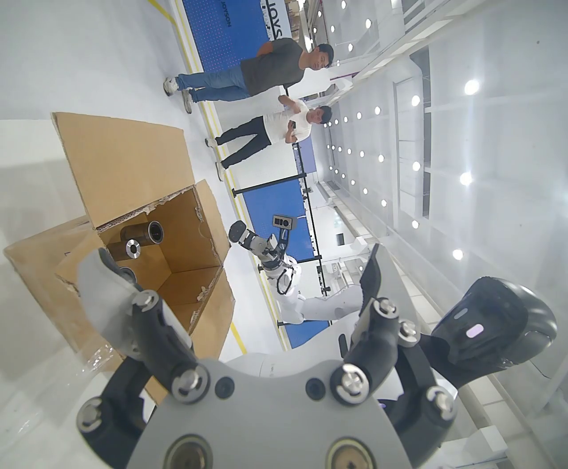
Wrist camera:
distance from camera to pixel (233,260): 287.8 cm
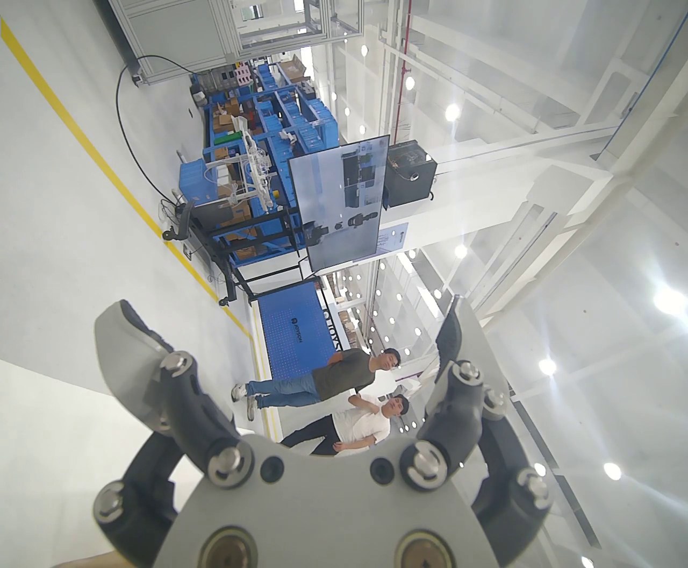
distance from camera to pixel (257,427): 254.6 cm
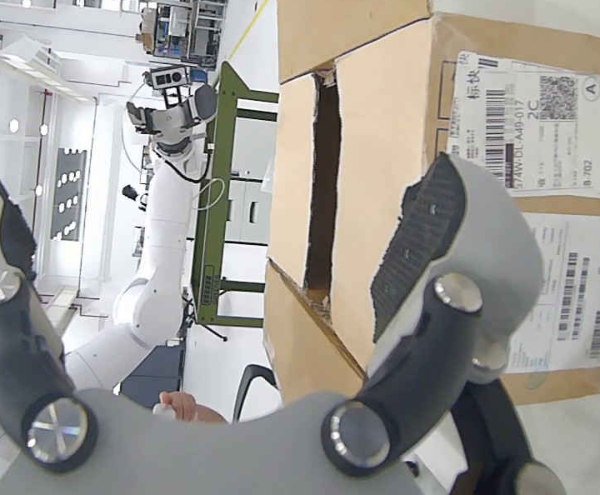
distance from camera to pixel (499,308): 8.8 cm
